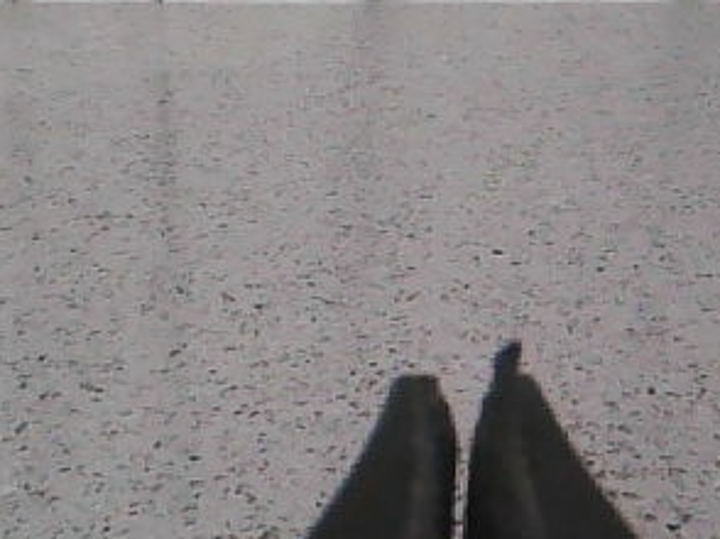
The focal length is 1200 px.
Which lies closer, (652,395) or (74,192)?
(652,395)

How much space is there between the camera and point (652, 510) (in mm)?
255

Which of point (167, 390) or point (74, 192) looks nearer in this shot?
point (167, 390)

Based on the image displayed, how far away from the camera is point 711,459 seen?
269 mm

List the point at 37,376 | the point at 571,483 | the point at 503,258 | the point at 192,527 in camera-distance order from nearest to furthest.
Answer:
the point at 571,483 < the point at 192,527 < the point at 37,376 < the point at 503,258

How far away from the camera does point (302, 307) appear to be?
335 millimetres

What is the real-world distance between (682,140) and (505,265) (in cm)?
11.7

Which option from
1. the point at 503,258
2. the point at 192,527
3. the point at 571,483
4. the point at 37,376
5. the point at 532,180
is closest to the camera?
the point at 571,483

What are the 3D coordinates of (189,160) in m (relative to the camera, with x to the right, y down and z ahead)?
(-0.059, -0.038, 0.428)

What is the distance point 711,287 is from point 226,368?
0.135 metres

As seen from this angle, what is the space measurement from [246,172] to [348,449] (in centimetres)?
16.1

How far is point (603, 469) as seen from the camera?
268 millimetres

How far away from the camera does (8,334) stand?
0.331m

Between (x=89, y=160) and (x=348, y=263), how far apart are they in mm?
123

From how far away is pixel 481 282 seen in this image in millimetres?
343

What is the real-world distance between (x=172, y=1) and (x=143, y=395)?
0.349 meters

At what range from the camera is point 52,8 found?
1.980ft

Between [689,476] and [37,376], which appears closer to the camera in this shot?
[689,476]

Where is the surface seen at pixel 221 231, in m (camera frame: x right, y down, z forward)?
(-0.042, -0.012, 0.379)

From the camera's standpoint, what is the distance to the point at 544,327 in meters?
0.320

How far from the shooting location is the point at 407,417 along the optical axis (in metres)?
0.103

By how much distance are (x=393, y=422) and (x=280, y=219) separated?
0.933 ft

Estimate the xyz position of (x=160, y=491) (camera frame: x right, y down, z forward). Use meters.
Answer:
(-0.042, 0.046, 0.271)
